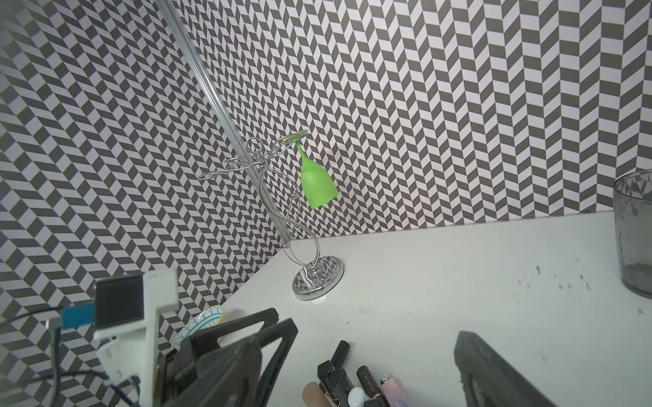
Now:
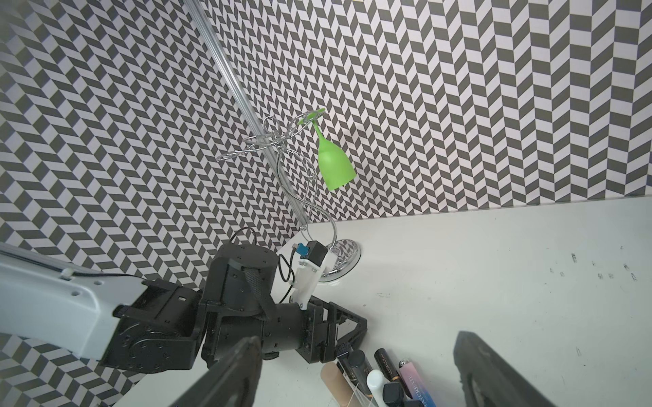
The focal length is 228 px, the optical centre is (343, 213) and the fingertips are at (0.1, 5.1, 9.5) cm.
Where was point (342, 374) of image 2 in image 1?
[324, 394]
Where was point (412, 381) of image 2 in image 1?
[393, 397]
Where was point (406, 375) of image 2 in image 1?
[388, 391]
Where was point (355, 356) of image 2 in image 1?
[337, 375]
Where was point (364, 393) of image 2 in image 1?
out of view
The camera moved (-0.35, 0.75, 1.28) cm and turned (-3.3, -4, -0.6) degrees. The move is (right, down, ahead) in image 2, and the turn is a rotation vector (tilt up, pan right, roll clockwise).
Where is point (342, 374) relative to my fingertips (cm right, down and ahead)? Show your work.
Same point in image 1: (324, 394)
Lens distortion: small
With the camera's turn undone = (324, 394) rotated by (3.3, 4, 0.6) degrees = (339, 373)
Parallax in x = 339 - 342 = -3 px, too small to triangulate
Estimated depth ≈ 28.2 cm
Right of the camera ≈ -0.3 cm
Down from the camera ≈ 18.6 cm
From the fingertips = (right, down, depth) - fingertips = (-0.3, 18.6, 28.2) - (0.1, 5.1, 9.5) = (-0.4, 13.5, 18.7) cm
Is that point where the fingertips would close? no
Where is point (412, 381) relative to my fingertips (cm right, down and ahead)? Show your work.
Same point in image 1: (393, 397)
Lens distortion: small
With the camera's turn undone = (393, 397) rotated by (3.3, 4, 0.6) degrees = (406, 380)
Parallax in x = 406 - 412 = -6 px, too small to triangulate
Estimated depth ≈ 29.2 cm
Right of the camera ≈ 8.7 cm
Down from the camera ≈ 20.2 cm
From the fingertips = (right, down, depth) - fingertips = (8.7, 20.2, 29.2) - (0.1, 5.1, 9.5) = (8.6, 15.1, 19.7) cm
Is that point where the fingertips would close? no
